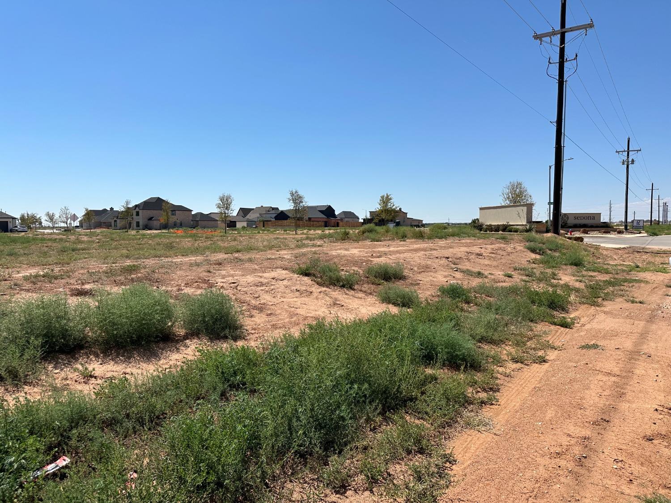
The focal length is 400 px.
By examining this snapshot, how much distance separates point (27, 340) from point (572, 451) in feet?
23.8

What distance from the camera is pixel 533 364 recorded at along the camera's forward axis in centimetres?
712

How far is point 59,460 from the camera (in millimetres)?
3602

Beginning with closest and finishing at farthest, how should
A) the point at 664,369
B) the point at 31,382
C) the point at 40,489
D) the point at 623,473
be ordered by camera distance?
the point at 40,489, the point at 623,473, the point at 31,382, the point at 664,369

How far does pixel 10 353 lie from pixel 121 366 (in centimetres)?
137

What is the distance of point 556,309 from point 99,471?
12.0 meters

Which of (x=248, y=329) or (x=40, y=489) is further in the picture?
(x=248, y=329)

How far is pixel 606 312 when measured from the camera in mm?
11305

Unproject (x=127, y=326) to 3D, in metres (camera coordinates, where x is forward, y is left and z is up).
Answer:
(6.58, 3.42, -1.24)

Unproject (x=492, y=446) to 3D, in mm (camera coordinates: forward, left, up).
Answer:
(4336, -1700, -2115)

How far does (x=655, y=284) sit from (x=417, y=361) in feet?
47.9

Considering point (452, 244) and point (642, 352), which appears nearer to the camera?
point (642, 352)

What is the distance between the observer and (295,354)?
5.92 m

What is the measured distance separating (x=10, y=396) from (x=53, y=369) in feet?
3.07

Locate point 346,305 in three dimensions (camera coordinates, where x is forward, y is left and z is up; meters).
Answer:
(10.77, -0.30, -1.45)

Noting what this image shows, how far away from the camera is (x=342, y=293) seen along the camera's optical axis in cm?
1178

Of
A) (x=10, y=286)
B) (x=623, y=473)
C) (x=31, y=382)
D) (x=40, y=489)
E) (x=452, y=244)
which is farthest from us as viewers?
(x=452, y=244)

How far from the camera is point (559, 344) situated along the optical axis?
8.35 meters

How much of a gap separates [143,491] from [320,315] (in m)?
6.63

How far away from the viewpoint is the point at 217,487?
10.8 ft

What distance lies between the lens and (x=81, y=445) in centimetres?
381

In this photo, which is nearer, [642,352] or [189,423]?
[189,423]

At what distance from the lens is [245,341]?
753cm
